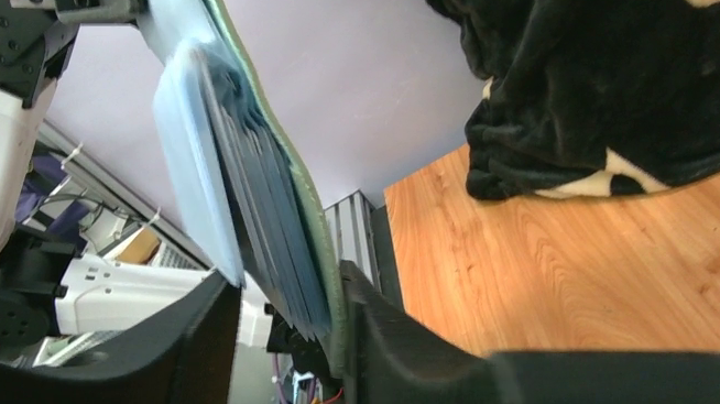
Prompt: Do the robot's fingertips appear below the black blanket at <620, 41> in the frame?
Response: yes

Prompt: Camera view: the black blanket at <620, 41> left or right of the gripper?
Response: right

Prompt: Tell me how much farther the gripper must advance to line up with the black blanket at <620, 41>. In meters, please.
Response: 0.283

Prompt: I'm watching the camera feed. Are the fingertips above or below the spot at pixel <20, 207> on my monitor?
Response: below

